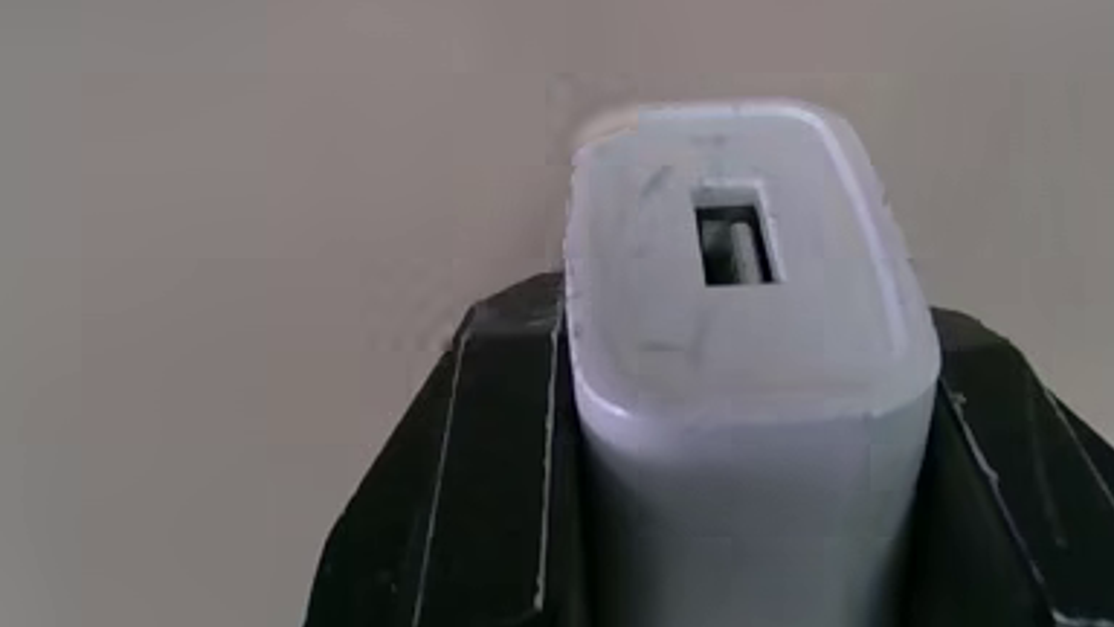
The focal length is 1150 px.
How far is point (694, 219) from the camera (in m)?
0.08
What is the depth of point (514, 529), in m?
0.06
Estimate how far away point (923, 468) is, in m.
0.07
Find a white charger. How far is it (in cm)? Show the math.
Pixel: (749, 329)
Opposite edges: (593, 480), (920, 458)
Span in the image = √((920 − 593)² + (480 − 458)²) = 328 px
True span ≈ 2.0 cm
Distance = focal length × true span / span in the image = 1150 × 2.0 / 328 = 7.0 cm
